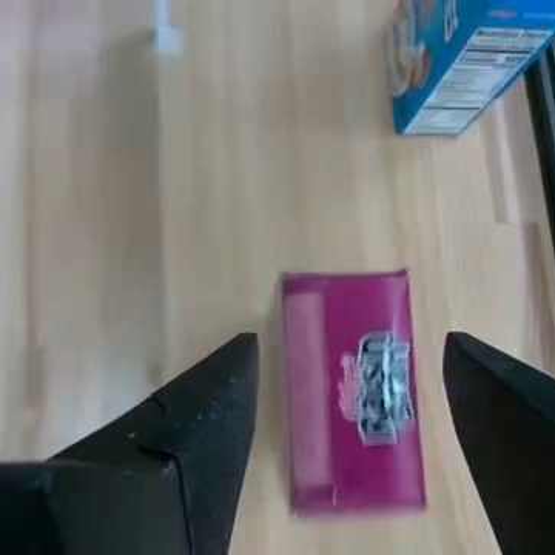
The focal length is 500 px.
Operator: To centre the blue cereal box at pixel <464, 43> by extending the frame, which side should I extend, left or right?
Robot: Right.
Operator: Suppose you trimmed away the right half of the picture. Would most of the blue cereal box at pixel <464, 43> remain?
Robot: No.
